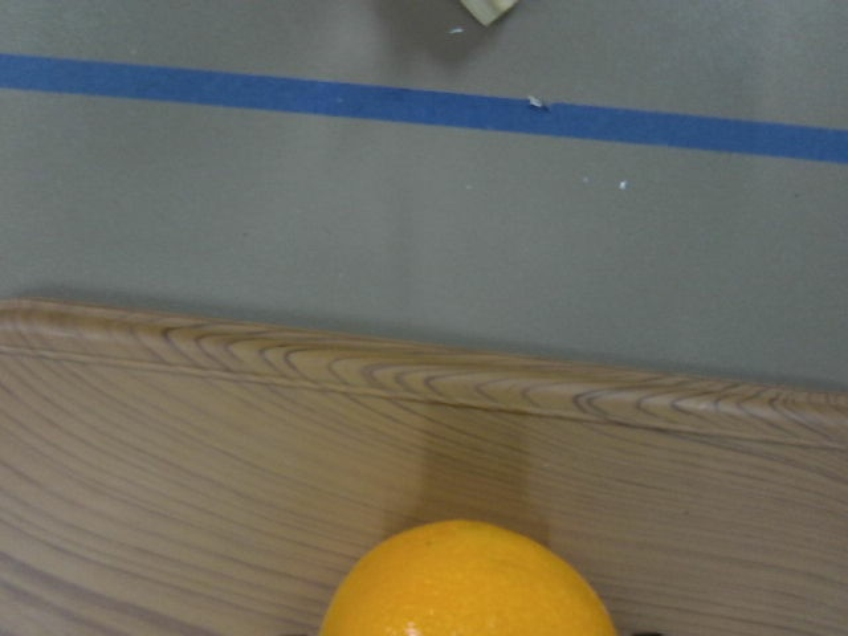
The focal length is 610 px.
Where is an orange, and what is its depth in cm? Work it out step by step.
Pixel: (445, 577)
Edges: (346, 578), (582, 578)
Size in the image = 582 − 346 = 236 px
Physical size ≈ 5.4 cm
Depth = focal length × physical size ÷ size in the image = 610 × 5.4 ÷ 236 = 14.0 cm
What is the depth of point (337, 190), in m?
0.182
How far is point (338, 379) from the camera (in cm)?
16.9
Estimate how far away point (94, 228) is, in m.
0.180
